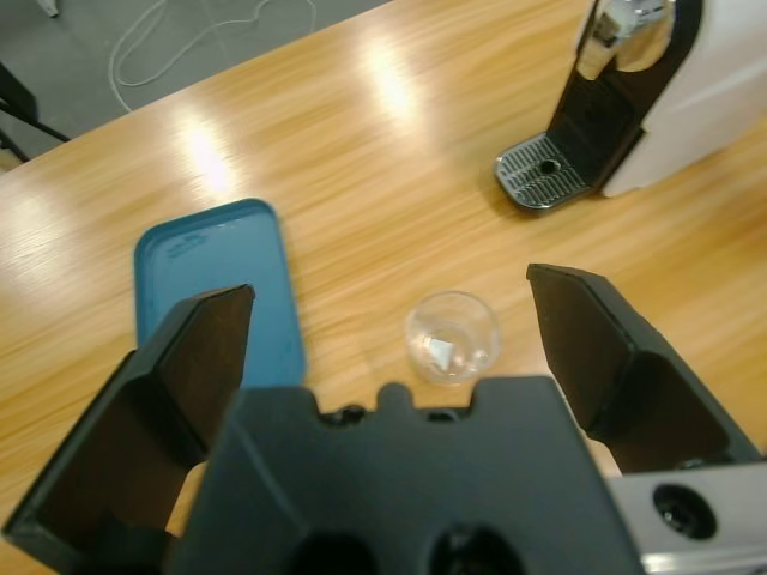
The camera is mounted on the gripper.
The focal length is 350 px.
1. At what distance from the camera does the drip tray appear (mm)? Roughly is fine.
Estimated at 374 millimetres.
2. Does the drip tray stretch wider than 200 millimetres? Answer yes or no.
no
